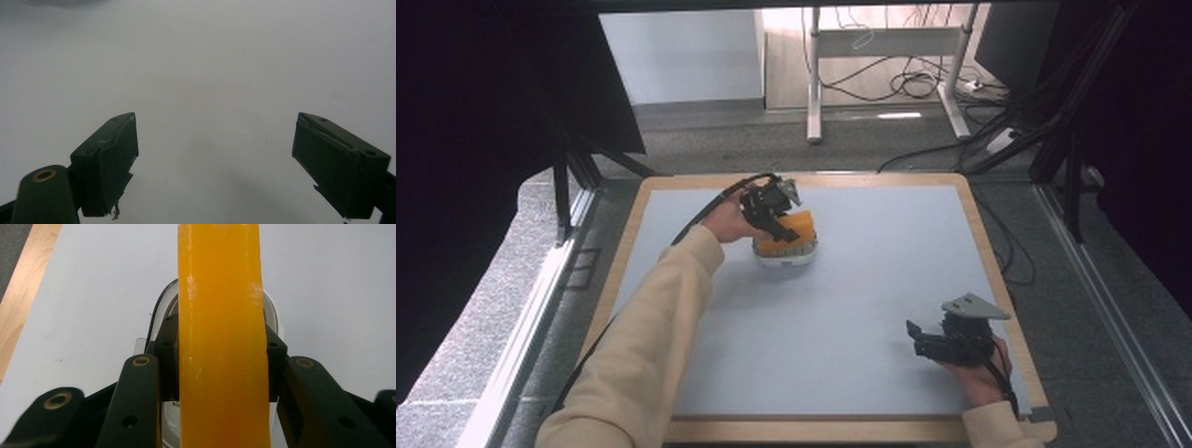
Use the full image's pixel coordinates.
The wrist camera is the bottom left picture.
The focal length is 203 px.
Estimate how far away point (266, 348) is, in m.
0.08
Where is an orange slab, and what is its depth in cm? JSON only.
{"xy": [223, 345], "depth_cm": 7.4}
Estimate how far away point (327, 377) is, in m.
0.07
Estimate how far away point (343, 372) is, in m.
0.17
